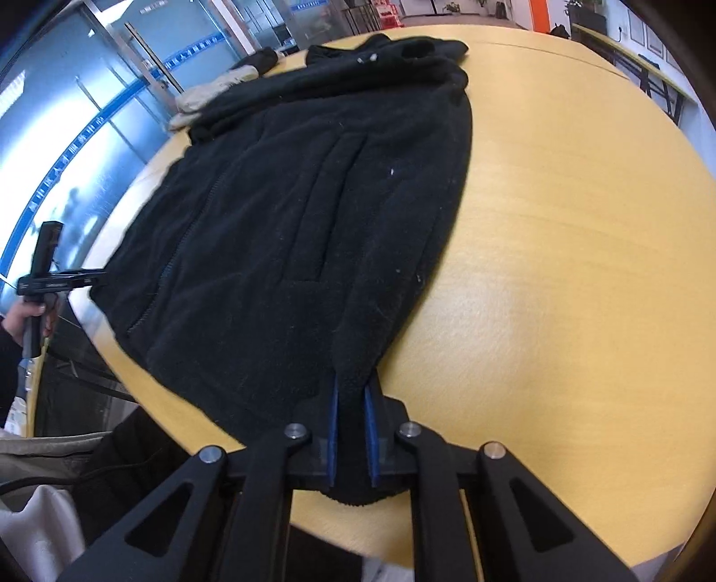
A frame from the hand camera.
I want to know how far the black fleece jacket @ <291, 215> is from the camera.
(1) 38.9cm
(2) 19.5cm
(2)
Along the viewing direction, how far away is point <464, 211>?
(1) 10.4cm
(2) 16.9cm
(2)
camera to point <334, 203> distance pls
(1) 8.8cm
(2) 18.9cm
(2)
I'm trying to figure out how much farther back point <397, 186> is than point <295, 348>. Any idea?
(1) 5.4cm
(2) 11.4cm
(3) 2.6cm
(3)
